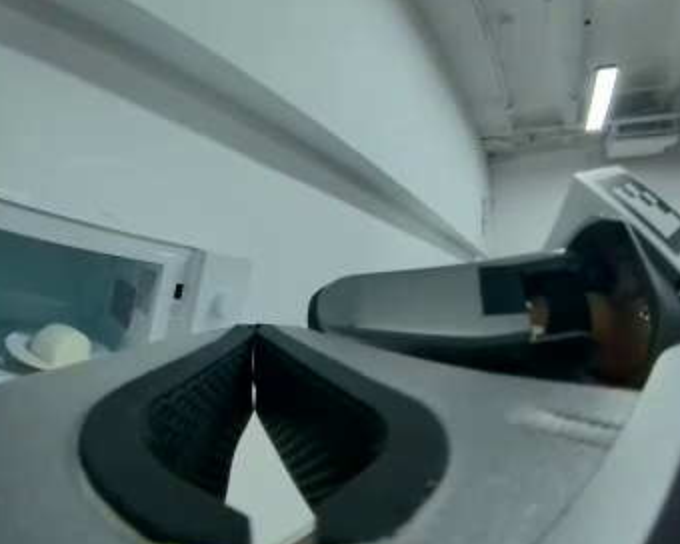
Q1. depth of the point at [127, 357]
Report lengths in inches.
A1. I'd estimate 3.0 inches.

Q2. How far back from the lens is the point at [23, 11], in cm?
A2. I'd say 23.8 centimeters.

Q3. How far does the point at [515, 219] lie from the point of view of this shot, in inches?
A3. Roughly 167.7 inches from the viewpoint.

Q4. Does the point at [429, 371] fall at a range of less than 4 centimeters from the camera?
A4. No.

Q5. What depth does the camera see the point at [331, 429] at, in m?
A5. The point at [331, 429] sits about 0.085 meters away.

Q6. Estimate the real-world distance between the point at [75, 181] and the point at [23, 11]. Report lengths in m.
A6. roughly 0.423 meters

